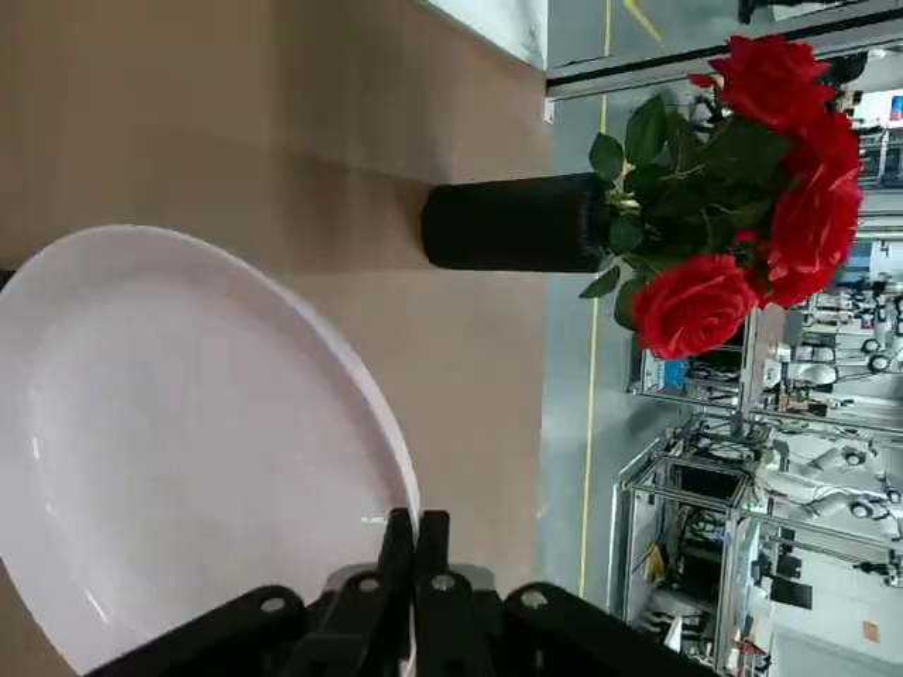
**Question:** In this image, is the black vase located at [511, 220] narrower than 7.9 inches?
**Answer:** yes

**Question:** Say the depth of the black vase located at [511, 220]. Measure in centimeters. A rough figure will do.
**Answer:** approximately 53 centimeters

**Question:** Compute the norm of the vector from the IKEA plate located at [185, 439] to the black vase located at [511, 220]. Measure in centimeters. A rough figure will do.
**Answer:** approximately 41 centimeters

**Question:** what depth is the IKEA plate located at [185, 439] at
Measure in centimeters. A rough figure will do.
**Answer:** approximately 18 centimeters

